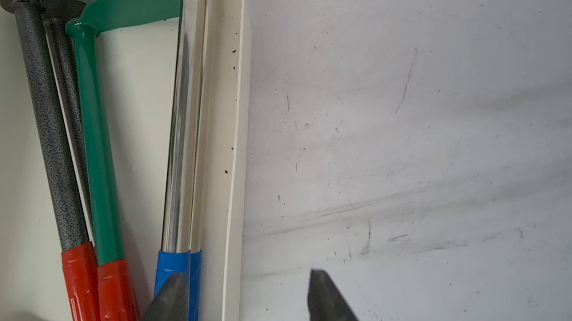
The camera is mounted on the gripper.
The TCP must translate sideways to align with the blue handle at (196, 255), by 0.05 meters left.
From the end effector fingertips to the green shaft at (102, 179) it is 0.23 meters.
Measured along the approach axis, the fingertips are short of the blue handle at (196, 255) by 0.13 meters.
